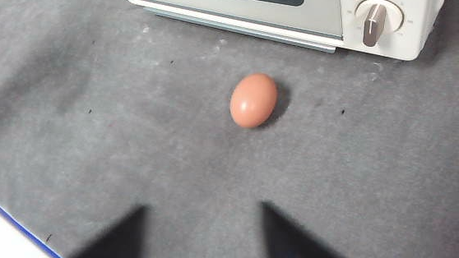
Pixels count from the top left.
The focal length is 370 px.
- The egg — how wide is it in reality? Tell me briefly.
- A gripper closing on the egg needs an opening of about 4 cm.
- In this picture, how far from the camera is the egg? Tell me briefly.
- The estimated depth of the egg from the camera is 35 cm.
